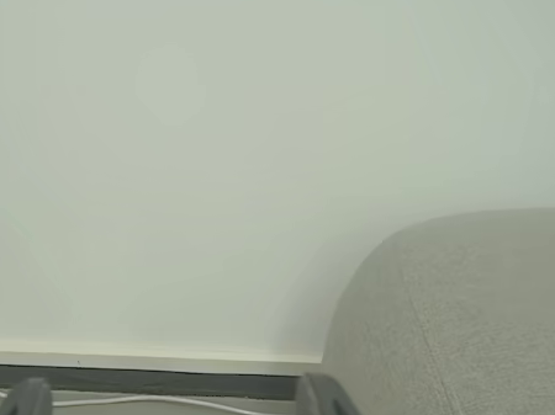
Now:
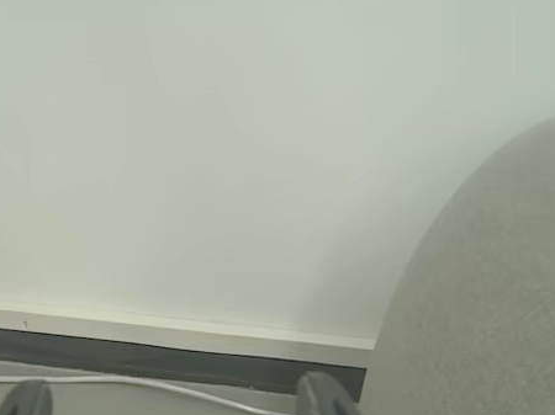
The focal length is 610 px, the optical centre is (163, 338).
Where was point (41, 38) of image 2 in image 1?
[88, 174]
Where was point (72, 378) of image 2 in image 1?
[114, 399]
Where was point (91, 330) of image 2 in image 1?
[126, 363]
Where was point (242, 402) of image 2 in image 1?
[239, 408]
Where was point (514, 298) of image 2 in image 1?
[368, 339]
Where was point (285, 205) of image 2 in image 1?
[259, 269]
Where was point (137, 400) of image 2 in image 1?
[162, 412]
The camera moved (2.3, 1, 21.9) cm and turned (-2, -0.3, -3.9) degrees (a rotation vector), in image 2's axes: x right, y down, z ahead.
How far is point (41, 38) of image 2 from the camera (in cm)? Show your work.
In image 1: (88, 174)
Lens distortion: small
Without the rotation = (88, 174) rotated by (2, 0.3, 3.9) degrees = (103, 146)
Shift in y = 146 - 38 = 108 px
Pixels from centre = 146 - 338 = -192 px
Depth = (focal length × move down - pixels from centre × move ahead) / shift = (610 × 1 - (-192) × 21.9) / 108 = (610 - (-4204.8)) / 108 = 4814.8 / 108 = 44.6 cm
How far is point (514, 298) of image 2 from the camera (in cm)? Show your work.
In image 1: (368, 339)
Lens distortion: small
Without the rotation = (368, 339) rotated by (2, 0.3, 3.9) degrees = (372, 332)
Shift in x = 372 - 514 = -142 px
Pixels from centre = 372 - 163 = 209 px
Depth = (focal length × move right - pixels from centre × move ahead) / shift = (610 × 2.3 - 209 × 21.9) / (-142) = (1403 - 4577.1) / (-142) = -3174.1 / (-142) = 22.4 cm
